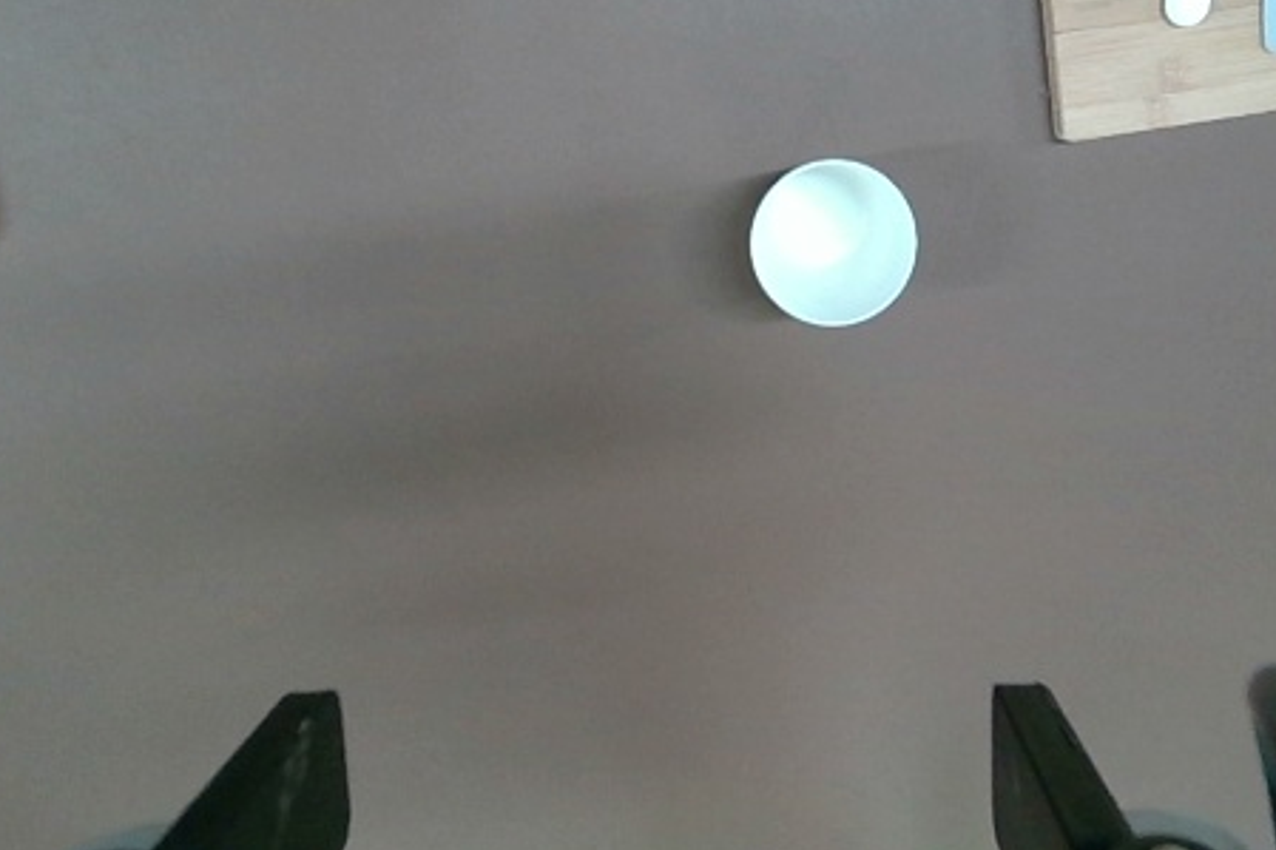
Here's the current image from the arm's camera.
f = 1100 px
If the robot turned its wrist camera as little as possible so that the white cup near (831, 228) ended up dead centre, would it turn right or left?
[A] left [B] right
[B] right
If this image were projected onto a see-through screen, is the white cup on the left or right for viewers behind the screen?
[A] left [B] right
[A] left
